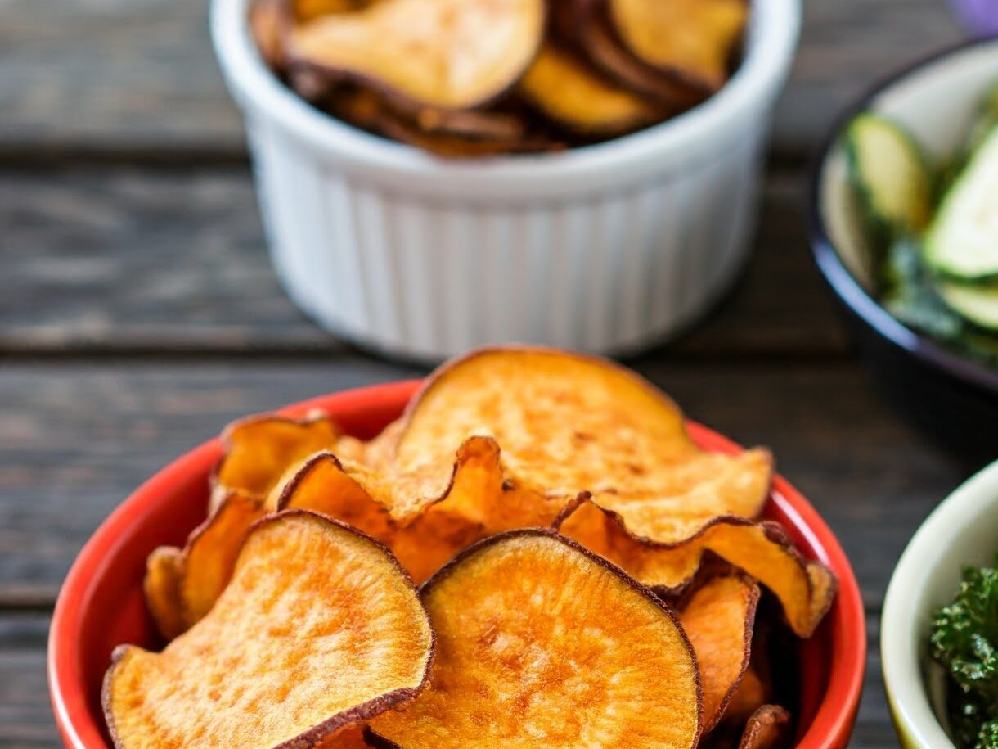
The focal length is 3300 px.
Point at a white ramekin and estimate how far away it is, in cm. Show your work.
Position in the image: (511, 214)
Edges: (260, 199), (762, 159)
Span in the image = √((762 − 260)² + (199 − 159)²) = 504 px
True span ≈ 8.1 cm
Distance = focal length × true span ÷ span in the image = 3300 × 8.1 ÷ 504 = 53.0 cm
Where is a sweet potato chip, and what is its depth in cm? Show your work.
Position in the image: (582, 439)
Edges: (417, 392), (766, 493)
Span in the image = √((766 − 417)² + (493 − 392)²) = 363 px
True span ≈ 4.9 cm
Distance = focal length × true span ÷ span in the image = 3300 × 4.9 ÷ 363 = 44.5 cm
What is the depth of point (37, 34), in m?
0.606
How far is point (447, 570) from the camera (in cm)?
41.0
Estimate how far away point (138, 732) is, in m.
0.406
